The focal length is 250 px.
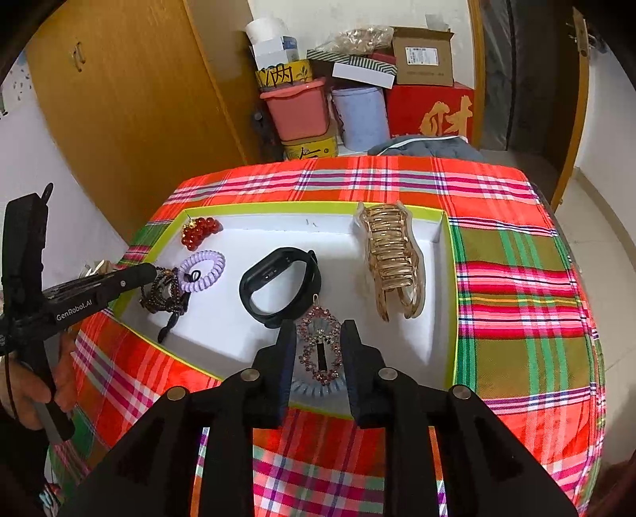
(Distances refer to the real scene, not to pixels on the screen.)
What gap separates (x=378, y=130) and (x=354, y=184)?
713mm

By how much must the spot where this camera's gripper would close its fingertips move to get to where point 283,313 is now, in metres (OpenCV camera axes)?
(-0.024, -0.005, 0.035)

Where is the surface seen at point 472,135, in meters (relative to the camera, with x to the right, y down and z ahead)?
(0.695, -0.586, 0.809)

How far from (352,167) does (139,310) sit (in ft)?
0.980

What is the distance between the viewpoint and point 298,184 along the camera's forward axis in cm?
29.0

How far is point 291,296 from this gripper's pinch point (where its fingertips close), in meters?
0.063

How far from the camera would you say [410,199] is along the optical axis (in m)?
0.235

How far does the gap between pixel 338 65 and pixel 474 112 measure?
0.623m

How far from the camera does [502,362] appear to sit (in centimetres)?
11.8

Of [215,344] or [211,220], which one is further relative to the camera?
[211,220]

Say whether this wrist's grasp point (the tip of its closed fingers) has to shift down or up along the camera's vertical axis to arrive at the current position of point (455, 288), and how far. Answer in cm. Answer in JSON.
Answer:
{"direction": "up", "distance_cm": 2.4}

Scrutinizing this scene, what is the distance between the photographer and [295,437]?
12.3 centimetres

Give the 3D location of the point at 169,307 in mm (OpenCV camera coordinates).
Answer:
(-135, 37, 194)

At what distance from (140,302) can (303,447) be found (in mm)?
197

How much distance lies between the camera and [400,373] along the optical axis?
76 millimetres

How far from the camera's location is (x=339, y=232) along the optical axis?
21.6 cm

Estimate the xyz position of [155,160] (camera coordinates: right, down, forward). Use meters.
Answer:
(-0.522, -0.346, 0.614)

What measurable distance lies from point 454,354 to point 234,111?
73.2 cm

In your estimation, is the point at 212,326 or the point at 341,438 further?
the point at 212,326

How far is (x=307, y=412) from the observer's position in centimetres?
13.2

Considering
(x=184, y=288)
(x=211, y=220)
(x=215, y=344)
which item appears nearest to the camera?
(x=215, y=344)

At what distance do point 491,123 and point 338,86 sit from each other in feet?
3.691

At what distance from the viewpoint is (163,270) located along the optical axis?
20.8 cm

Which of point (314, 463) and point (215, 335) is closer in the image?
point (314, 463)

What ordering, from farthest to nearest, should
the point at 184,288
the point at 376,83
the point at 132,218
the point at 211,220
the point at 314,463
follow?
the point at 132,218, the point at 376,83, the point at 211,220, the point at 184,288, the point at 314,463

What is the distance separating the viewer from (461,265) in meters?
0.173

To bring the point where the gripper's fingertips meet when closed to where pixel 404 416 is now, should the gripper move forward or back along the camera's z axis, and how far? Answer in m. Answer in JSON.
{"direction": "back", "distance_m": 0.072}
